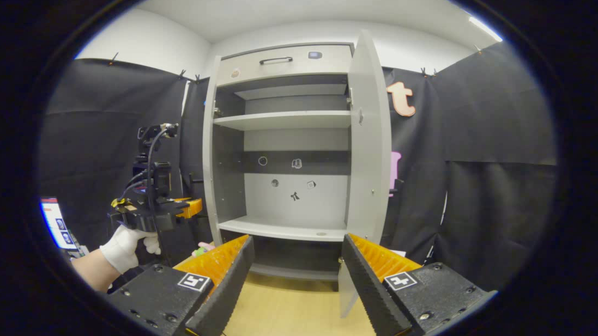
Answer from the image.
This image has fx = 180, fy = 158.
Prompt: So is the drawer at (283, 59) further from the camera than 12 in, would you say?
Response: Yes.

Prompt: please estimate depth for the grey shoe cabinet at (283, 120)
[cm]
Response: 57.5 cm.

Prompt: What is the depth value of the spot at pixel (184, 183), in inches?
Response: 41.6 in.

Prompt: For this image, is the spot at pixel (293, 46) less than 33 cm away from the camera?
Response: No.

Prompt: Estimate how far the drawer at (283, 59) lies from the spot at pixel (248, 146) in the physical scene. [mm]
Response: 536 mm.

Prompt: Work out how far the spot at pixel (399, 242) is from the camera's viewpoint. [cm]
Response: 100.2 cm.

